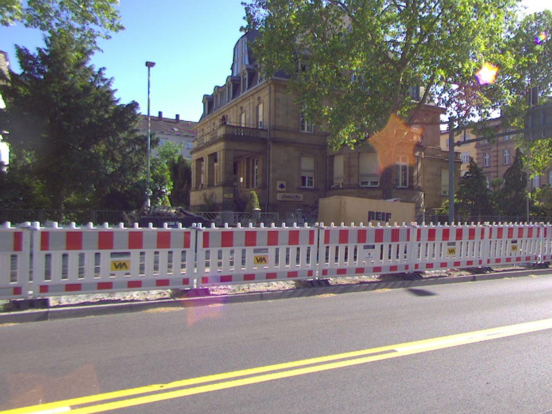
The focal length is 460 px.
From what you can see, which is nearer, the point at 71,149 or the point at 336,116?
the point at 71,149

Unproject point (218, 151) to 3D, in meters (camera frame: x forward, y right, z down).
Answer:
(33.17, -3.94, -3.74)

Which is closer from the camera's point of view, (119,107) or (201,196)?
(119,107)

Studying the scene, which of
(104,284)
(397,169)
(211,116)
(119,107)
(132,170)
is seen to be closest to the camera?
(104,284)

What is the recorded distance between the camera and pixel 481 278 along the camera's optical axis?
9.51m

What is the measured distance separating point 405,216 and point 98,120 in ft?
50.1

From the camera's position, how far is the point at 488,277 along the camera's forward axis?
31.1 feet

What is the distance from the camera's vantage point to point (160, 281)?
7.26 m

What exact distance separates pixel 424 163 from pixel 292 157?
1314 cm

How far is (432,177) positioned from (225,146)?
19177 mm

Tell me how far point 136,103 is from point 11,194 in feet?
22.6

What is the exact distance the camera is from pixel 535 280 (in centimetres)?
893

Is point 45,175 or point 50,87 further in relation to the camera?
point 45,175

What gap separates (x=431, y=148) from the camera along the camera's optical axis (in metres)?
40.0

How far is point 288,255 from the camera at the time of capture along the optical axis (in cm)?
1963

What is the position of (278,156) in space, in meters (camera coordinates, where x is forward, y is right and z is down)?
(33.55, 0.21, -3.51)

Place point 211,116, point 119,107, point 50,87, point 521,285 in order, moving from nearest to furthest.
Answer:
point 521,285, point 50,87, point 119,107, point 211,116

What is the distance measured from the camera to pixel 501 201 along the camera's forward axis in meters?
37.0

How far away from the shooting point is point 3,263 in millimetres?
16809

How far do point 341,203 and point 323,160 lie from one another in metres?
16.0

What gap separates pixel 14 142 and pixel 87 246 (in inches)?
699

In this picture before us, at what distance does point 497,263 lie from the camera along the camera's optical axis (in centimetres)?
1099

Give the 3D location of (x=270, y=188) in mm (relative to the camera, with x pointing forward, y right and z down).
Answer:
(33280, -309, -1256)
